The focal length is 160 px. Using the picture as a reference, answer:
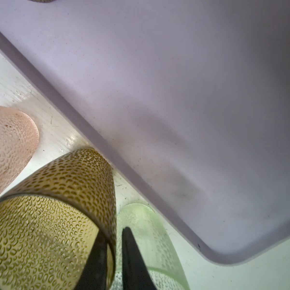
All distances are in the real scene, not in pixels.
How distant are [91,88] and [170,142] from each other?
87mm

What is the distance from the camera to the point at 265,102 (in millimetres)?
159

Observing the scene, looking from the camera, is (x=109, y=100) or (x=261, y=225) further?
(x=261, y=225)

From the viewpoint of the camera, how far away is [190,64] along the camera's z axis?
143 mm

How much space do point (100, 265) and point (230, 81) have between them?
0.155m

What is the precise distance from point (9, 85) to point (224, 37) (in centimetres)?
19.1

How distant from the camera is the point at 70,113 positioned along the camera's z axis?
0.139 meters

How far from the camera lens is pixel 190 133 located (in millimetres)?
162

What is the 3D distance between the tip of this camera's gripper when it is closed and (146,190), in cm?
8.1

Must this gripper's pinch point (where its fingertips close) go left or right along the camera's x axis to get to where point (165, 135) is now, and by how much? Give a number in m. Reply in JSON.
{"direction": "right", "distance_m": 0.037}

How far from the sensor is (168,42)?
0.136m

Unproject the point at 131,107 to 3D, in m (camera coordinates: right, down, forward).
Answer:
(-0.013, -0.032, 0.148)

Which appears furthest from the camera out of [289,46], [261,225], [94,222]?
[261,225]

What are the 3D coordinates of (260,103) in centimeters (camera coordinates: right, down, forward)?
(9.6, -3.3, 15.9)

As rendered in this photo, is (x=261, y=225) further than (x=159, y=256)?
Yes

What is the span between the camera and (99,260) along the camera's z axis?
2.63 inches

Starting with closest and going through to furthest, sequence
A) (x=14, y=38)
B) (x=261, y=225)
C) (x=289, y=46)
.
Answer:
(x=14, y=38)
(x=289, y=46)
(x=261, y=225)

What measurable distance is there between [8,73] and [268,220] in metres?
0.295

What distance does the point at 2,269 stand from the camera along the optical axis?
8.3cm

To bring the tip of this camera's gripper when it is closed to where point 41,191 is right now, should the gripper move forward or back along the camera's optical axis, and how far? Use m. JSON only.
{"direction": "back", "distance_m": 0.020}

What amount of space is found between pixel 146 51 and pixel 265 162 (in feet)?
0.479

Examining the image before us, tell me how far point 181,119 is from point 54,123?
0.122m

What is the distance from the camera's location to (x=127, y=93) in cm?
14.4

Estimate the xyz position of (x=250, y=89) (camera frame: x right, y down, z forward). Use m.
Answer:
(0.085, -0.044, 0.155)

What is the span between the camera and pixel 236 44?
14.3cm

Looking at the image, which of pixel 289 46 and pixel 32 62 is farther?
pixel 289 46

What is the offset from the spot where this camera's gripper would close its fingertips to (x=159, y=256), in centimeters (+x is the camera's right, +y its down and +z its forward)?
(2.8, 2.6, 3.0)
